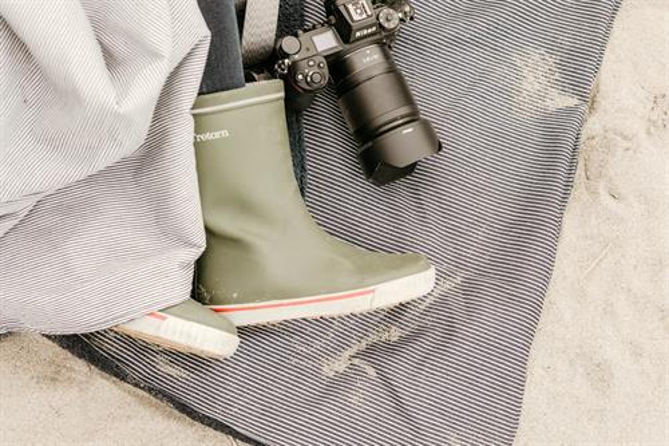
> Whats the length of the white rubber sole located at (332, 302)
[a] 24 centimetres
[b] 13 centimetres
a
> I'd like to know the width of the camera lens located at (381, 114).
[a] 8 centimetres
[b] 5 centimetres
a
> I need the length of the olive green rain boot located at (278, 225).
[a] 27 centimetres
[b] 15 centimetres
a
